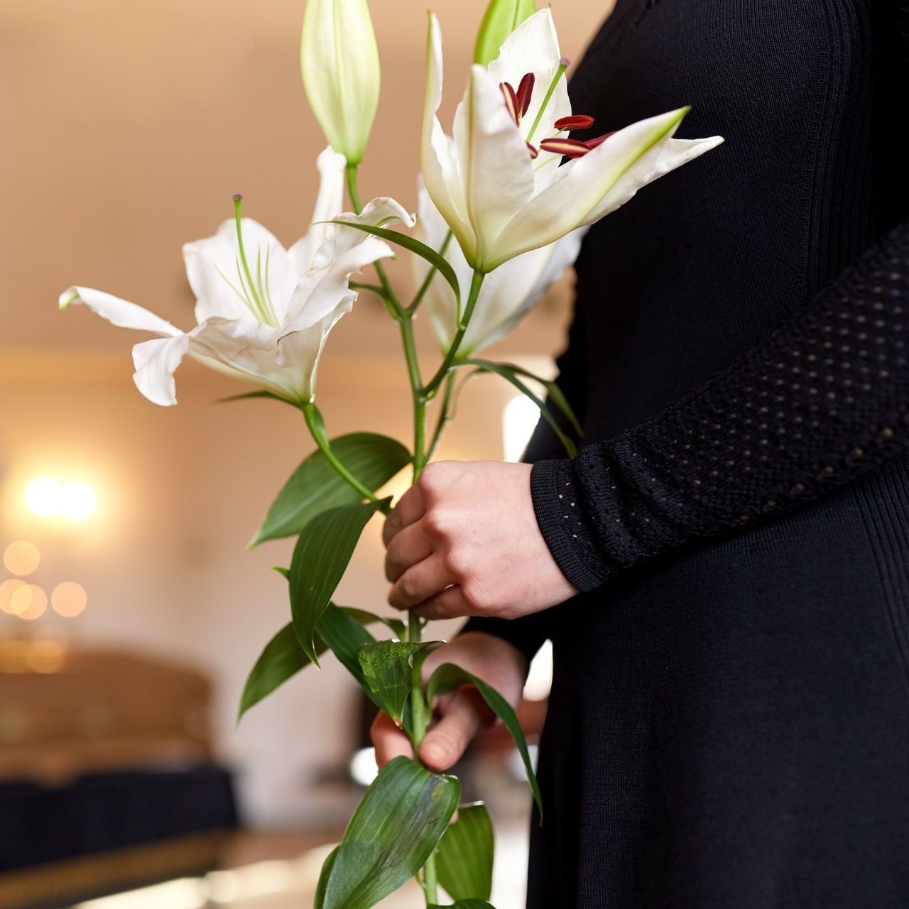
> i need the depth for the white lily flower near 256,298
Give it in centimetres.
82.6cm
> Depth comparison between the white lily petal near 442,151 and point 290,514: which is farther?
Point 290,514
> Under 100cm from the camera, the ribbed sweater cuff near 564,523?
Yes
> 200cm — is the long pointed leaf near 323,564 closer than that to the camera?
Yes
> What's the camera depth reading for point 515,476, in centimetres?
77.7cm
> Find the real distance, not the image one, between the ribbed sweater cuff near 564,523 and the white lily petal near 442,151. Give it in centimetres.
19.4cm
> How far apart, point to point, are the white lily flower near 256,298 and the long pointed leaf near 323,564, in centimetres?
15.8cm
